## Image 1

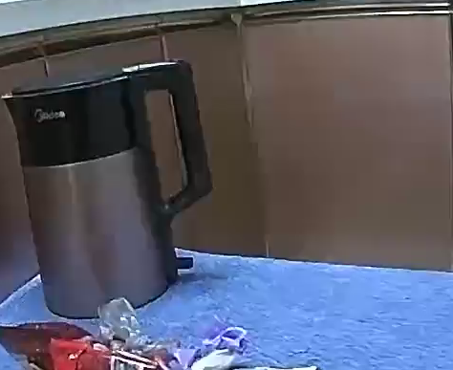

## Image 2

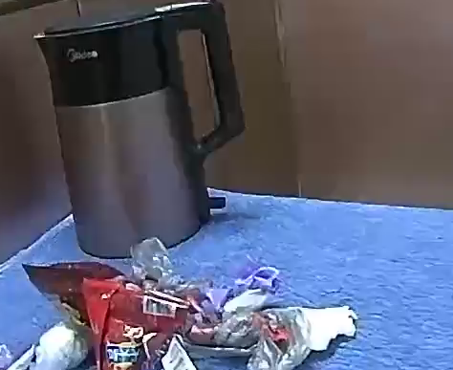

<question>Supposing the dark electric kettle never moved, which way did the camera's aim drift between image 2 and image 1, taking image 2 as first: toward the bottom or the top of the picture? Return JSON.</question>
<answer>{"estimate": "the top"}</answer>
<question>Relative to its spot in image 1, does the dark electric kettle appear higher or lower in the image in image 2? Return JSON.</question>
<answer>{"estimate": "higher"}</answer>
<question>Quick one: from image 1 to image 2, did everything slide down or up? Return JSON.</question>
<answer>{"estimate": "up"}</answer>
